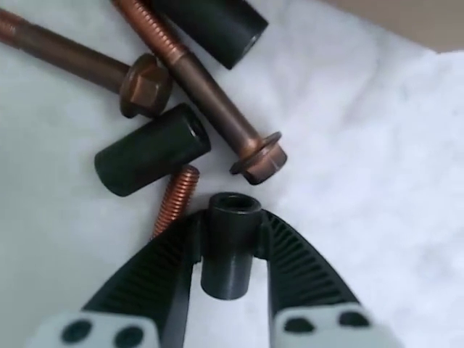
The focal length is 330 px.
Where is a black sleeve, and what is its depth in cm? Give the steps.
Position in the image: (228, 254)
Opposite edges: (216, 297), (239, 193)
Span in pixels = sqrt((239 - 216)^2 + (297 - 193)^2) = 107 px
Real span: about 3.7 cm
Distance = focal length * real span / span in pixels = 330 * 3.7 / 107 = 11.4 cm
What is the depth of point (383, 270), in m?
0.127
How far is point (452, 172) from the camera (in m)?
0.114
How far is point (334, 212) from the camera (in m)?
0.120
